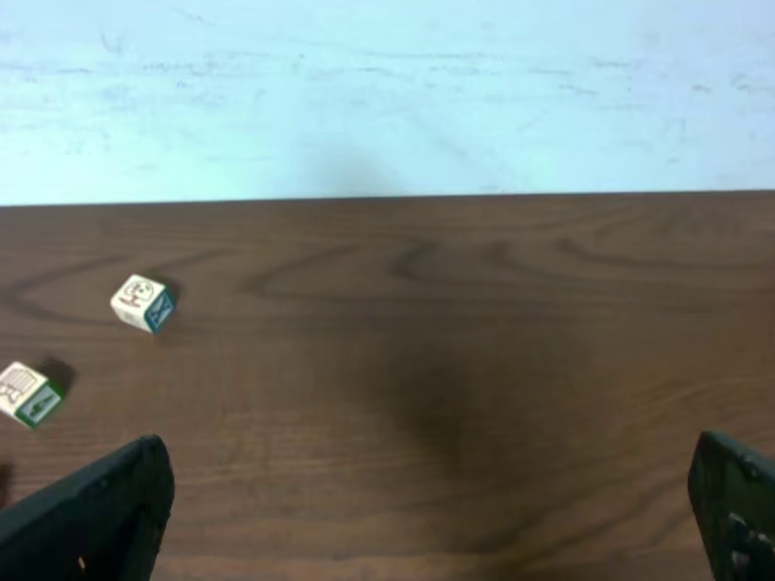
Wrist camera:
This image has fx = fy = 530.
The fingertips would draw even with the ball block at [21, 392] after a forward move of 22.1 cm.
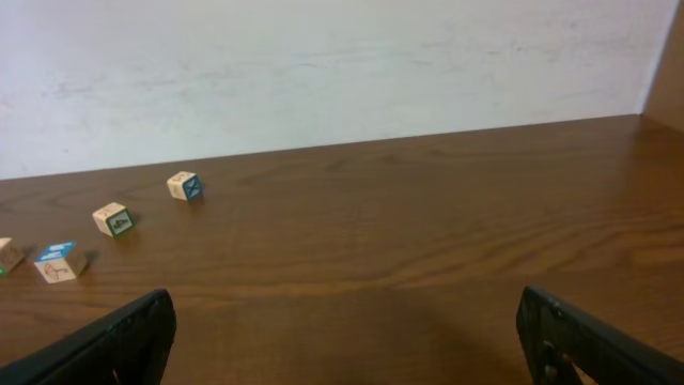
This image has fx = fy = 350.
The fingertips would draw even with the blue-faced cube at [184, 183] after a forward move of 37.2 cm.
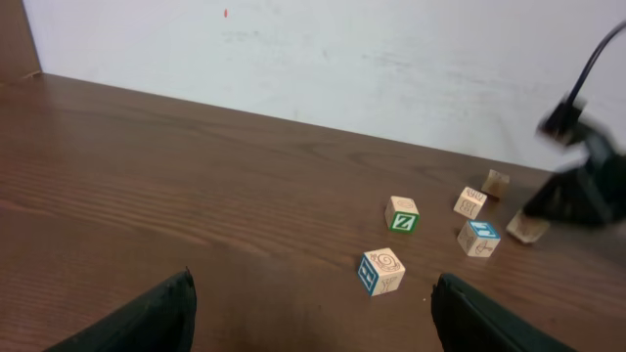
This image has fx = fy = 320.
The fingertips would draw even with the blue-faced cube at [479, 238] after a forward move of 21.5 cm.
